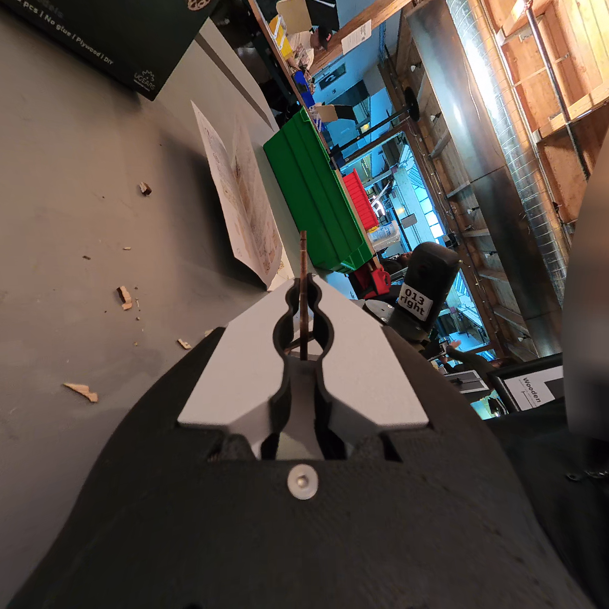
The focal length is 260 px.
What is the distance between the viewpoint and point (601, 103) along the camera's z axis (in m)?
2.321

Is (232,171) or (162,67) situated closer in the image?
(162,67)

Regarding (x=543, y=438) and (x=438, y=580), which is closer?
(x=438, y=580)

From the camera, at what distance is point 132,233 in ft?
0.481

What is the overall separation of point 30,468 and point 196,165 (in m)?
0.248

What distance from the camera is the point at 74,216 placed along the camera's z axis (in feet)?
0.397

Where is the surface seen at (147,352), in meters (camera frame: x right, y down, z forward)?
(-0.078, 0.024, 0.126)

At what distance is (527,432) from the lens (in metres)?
0.287

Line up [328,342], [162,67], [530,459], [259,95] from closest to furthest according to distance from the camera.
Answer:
[328,342]
[162,67]
[530,459]
[259,95]

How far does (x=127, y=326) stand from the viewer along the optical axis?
0.122 m

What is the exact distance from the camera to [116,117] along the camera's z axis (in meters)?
0.173

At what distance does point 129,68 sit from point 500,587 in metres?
0.289

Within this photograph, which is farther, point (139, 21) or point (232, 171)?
point (232, 171)

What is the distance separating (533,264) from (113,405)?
15.947ft

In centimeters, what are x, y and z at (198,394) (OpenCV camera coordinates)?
(-2.9, 2.5, 7.0)

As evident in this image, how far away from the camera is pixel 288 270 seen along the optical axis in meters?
0.349

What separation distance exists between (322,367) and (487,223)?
476.6 centimetres

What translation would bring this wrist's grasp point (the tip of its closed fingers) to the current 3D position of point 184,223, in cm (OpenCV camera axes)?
(-9.0, -4.6, 4.1)

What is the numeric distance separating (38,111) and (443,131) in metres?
6.503

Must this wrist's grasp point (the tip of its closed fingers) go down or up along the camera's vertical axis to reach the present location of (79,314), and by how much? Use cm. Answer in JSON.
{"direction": "down", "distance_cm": 2.0}

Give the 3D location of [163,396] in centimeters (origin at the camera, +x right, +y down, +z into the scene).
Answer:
(-3.8, 2.5, 6.9)

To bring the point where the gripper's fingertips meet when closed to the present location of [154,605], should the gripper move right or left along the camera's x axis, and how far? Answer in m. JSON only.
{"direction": "left", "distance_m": 0.021}

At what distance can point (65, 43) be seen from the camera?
0.484 feet

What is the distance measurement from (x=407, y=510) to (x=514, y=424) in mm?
363

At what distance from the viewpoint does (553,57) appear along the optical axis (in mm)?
2800

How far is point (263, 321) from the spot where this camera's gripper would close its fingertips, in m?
0.060

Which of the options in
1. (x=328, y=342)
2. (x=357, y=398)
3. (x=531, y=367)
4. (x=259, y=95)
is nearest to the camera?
(x=357, y=398)
